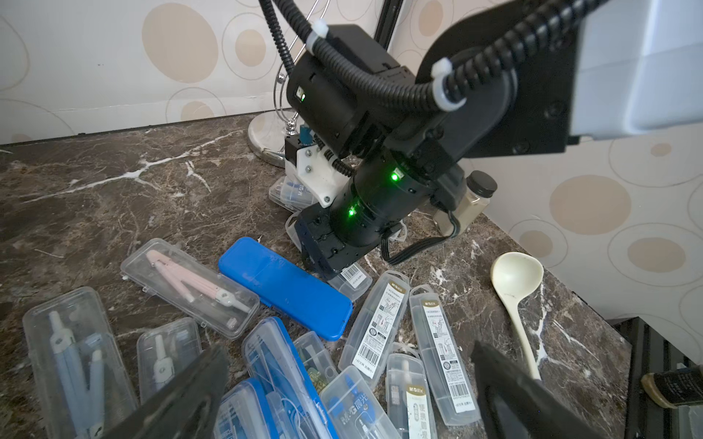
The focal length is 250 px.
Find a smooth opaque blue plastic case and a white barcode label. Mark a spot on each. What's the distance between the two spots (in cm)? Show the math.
Smooth opaque blue plastic case: at (289, 290), depth ≈ 27.5 cm
White barcode label: at (455, 377), depth ≈ 26.6 cm
Gap in the image plane ≈ 20.1 cm
Depth gap = 27.5 − 26.6 = 0.9 cm
Distance = √(gap in the image plane² + depth gap²) = √(20.1² + 0.9²) = 20.1 cm
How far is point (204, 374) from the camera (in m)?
0.081
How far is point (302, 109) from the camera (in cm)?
17.7
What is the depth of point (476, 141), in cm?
10.7
